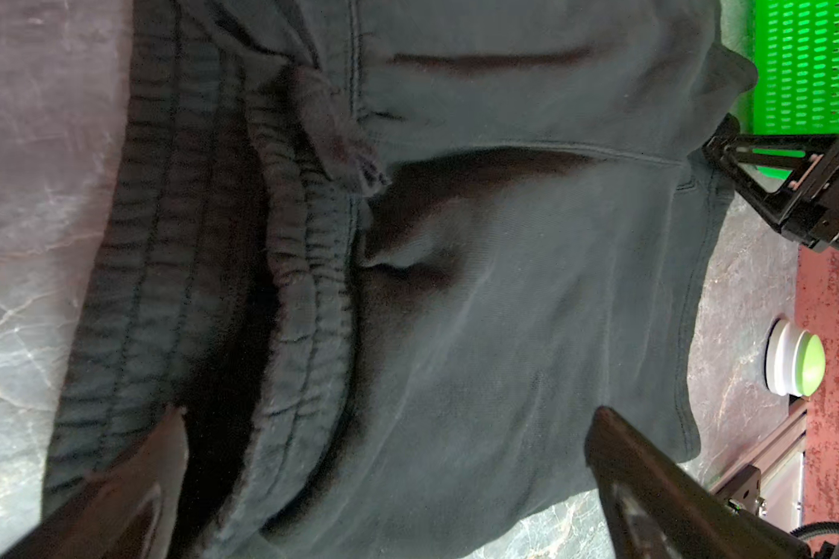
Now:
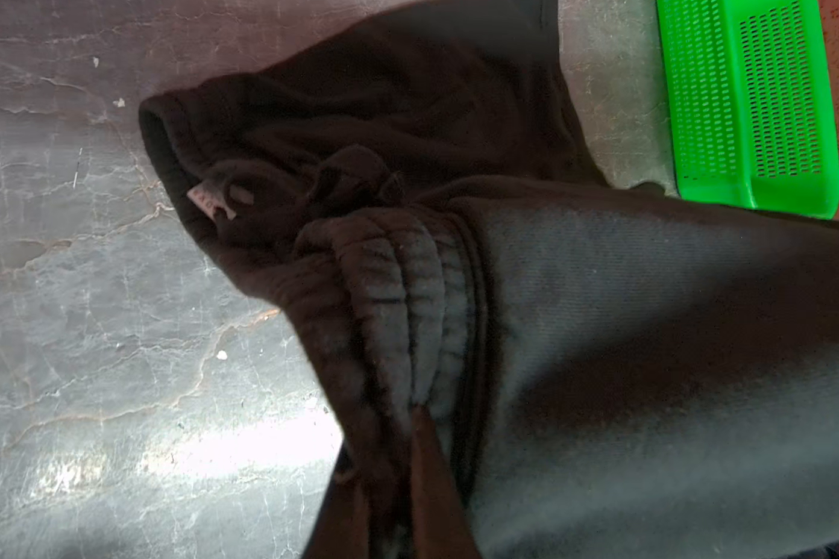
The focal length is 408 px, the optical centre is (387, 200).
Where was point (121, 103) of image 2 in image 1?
out of view
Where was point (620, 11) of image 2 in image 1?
out of view
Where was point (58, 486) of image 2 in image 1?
out of view
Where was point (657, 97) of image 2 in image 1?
[741, 29]
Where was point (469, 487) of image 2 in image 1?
moved
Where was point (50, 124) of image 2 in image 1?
out of view
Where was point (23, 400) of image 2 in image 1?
out of view
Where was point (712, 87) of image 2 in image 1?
[836, 16]
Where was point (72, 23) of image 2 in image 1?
out of view
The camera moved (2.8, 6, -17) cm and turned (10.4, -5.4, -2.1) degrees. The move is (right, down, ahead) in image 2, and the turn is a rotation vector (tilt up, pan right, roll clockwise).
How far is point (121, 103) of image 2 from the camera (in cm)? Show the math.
Same point in image 1: out of view, so can't triangulate
Depth ≈ 28.6 cm
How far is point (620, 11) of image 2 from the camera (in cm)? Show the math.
Same point in image 1: out of view, so can't triangulate
Depth ≈ 55.1 cm
